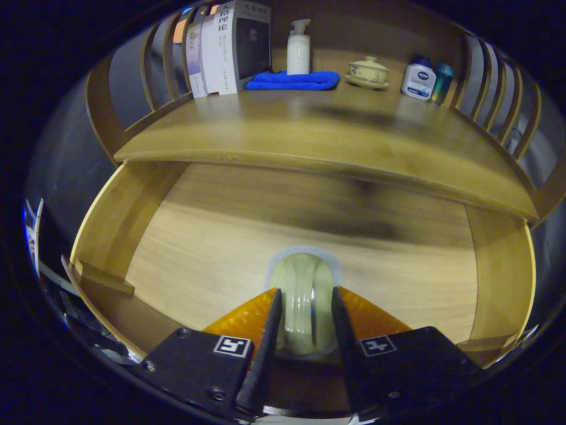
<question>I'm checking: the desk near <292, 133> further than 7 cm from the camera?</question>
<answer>yes</answer>
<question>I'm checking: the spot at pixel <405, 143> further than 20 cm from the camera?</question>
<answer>no</answer>
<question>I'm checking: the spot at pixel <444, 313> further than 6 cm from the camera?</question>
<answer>yes</answer>
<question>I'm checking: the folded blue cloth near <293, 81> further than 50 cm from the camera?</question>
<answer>no</answer>
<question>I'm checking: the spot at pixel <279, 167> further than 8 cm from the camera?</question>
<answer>yes</answer>
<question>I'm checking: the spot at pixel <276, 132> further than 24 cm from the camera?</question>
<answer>no</answer>
